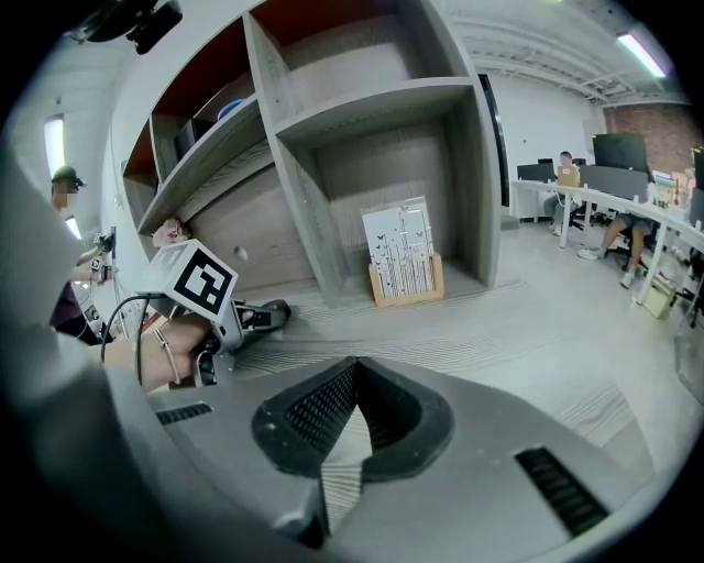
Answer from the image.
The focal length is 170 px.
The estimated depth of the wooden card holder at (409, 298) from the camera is 239 millimetres.
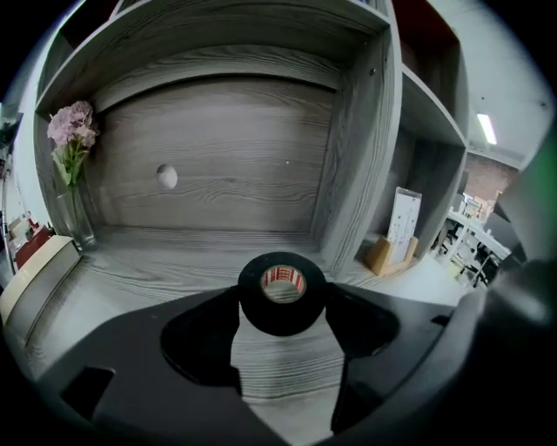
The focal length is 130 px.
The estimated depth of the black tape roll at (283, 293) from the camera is 152 millimetres.
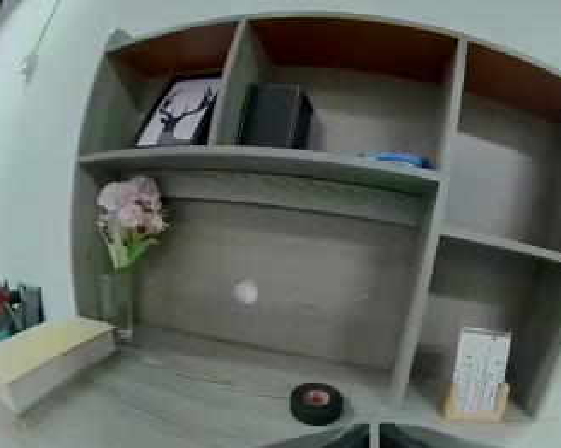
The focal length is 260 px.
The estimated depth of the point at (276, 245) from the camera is 492 millimetres.
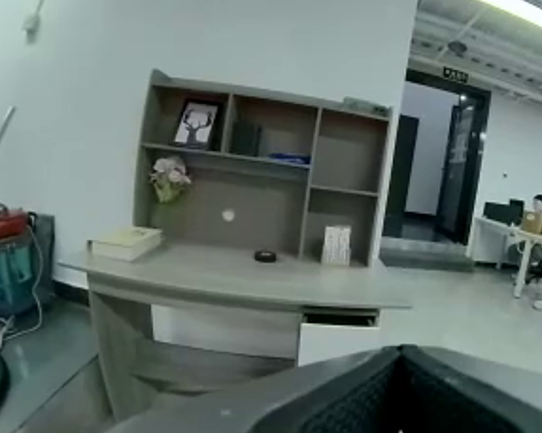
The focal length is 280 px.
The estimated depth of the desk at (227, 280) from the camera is 820 millimetres.
